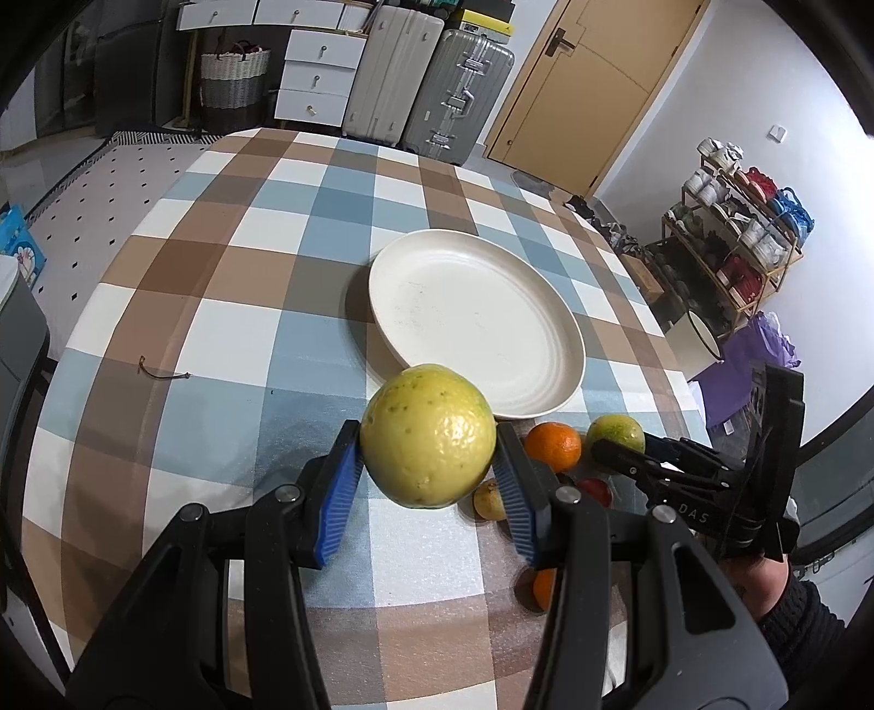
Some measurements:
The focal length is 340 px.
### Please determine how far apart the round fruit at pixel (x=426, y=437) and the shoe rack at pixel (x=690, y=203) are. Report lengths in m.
Around 2.106m.

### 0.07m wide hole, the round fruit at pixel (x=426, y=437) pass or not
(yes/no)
Yes.

